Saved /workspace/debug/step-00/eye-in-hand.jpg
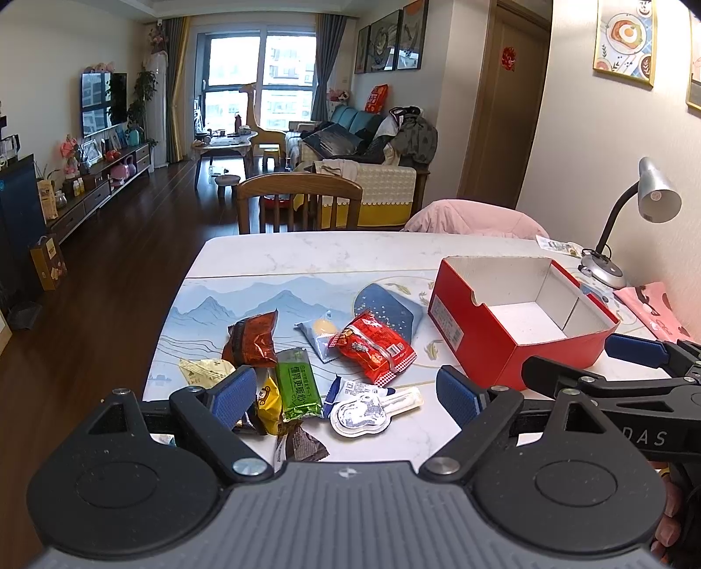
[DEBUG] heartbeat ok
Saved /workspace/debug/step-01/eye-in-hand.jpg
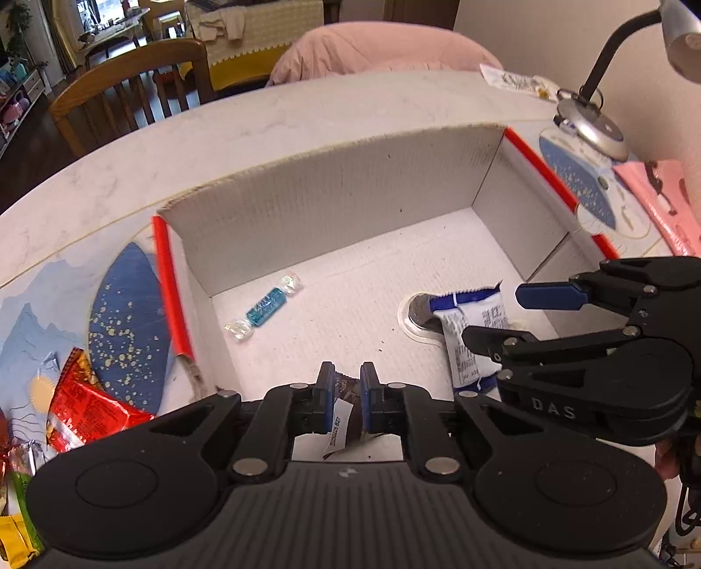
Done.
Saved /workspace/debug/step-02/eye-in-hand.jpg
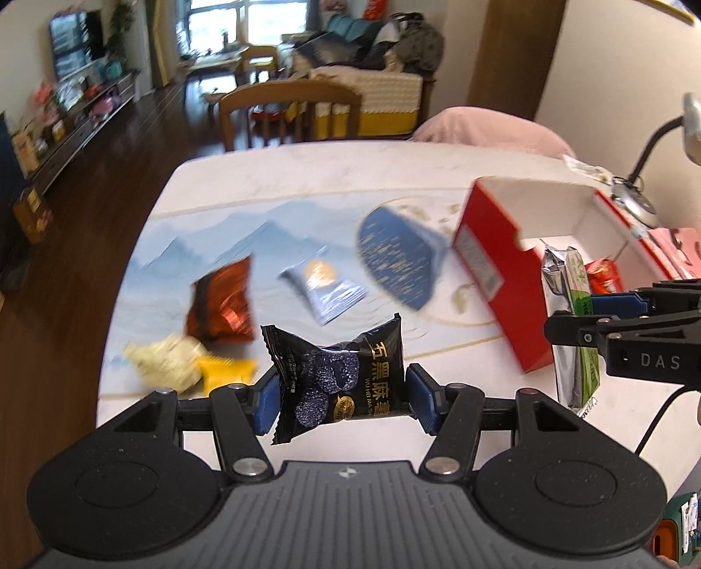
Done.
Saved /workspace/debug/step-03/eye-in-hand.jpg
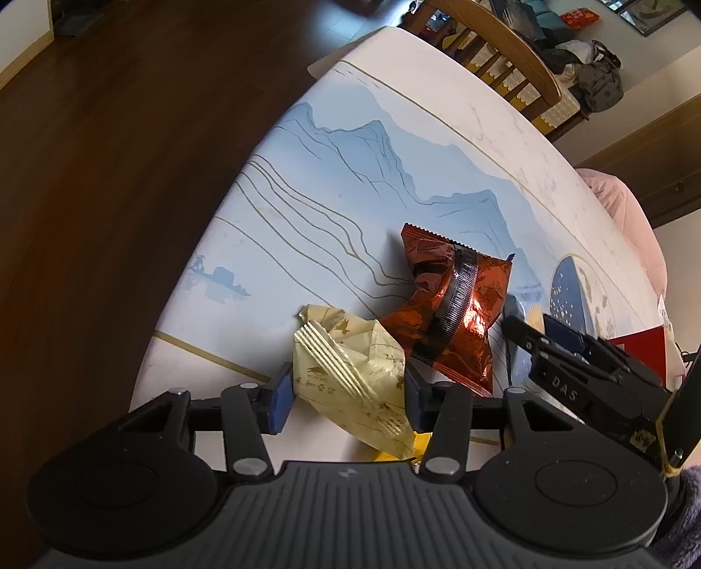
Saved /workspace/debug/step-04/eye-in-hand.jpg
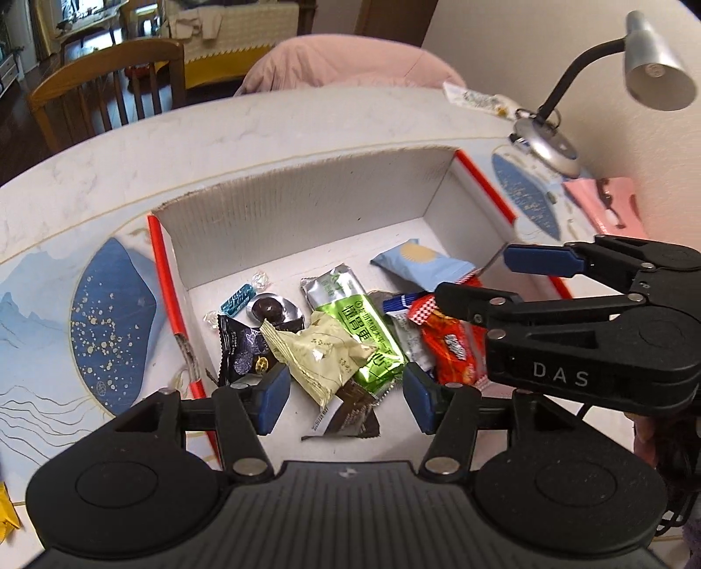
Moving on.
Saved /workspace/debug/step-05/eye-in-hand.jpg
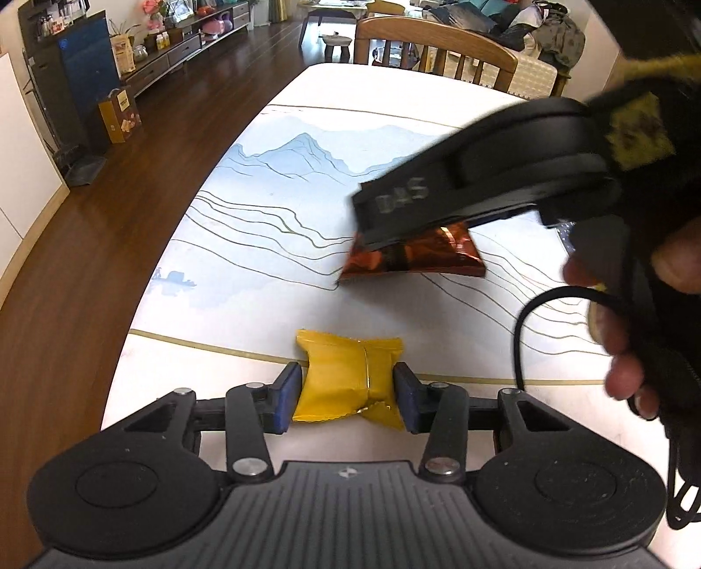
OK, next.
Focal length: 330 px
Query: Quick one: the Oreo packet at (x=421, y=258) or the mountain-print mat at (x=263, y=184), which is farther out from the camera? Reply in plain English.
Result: It's the mountain-print mat.
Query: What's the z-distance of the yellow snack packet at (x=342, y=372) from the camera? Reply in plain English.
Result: Its depth is about 146 millimetres.
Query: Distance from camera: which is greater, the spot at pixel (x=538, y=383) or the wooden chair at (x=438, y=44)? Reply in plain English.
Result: I think the wooden chair at (x=438, y=44).
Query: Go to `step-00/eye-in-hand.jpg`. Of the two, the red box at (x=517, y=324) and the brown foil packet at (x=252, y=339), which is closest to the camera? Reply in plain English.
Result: It looks like the brown foil packet is nearer.
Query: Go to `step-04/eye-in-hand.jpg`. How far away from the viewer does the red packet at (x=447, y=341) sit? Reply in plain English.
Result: 250 millimetres or so.
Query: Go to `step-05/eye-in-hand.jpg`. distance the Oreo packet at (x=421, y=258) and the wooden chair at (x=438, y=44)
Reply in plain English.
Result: I'd say 851 millimetres.
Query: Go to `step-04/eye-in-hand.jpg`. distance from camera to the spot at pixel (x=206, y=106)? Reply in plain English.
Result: 417 millimetres or so.
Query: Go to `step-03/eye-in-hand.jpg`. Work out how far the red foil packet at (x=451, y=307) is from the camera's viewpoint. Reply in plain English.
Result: Its depth is about 174 millimetres.
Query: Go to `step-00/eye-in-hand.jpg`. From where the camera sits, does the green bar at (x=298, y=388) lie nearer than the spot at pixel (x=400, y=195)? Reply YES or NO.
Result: YES
